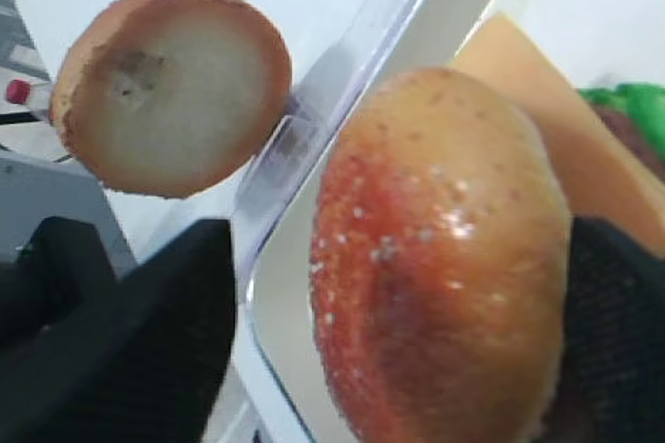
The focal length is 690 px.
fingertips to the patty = right by 1.6 inches, then down by 2.4 inches, then forward by 0.8 inches
